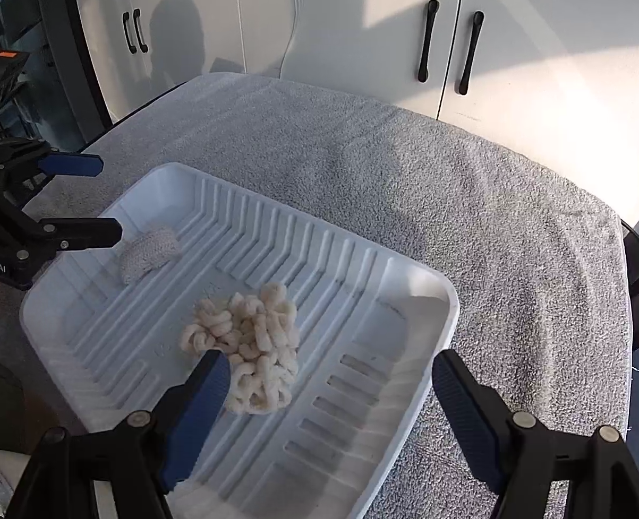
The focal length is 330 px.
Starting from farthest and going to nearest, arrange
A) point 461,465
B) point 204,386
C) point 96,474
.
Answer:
point 461,465 > point 204,386 > point 96,474

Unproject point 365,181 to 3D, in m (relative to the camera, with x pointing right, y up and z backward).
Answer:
(0.042, 0.072, -0.292)

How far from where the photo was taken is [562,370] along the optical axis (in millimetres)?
176

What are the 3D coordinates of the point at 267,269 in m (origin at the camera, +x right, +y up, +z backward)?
(-0.037, -0.007, -0.232)

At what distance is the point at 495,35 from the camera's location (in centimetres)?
30.4

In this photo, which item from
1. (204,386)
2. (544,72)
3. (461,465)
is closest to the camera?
(204,386)

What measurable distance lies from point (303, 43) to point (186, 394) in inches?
21.89

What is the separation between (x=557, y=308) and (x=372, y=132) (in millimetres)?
266

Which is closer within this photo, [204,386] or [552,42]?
[204,386]

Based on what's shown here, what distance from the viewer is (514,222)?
261 mm

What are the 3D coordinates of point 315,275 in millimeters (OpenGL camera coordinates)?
(-3, -11, -230)

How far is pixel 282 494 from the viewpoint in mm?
141

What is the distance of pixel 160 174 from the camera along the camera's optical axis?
0.867 feet

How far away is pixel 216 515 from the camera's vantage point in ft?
0.430

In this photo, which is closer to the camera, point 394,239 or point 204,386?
point 204,386

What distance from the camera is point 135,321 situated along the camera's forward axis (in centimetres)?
20.6

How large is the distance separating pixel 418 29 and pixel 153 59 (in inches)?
26.65

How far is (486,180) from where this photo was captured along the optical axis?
29.7 cm

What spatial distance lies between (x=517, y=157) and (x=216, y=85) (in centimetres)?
45.3

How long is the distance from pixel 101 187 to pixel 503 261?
414 mm

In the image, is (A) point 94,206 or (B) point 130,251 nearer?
(B) point 130,251

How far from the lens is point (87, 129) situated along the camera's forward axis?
98.2cm

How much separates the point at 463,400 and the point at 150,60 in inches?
37.52
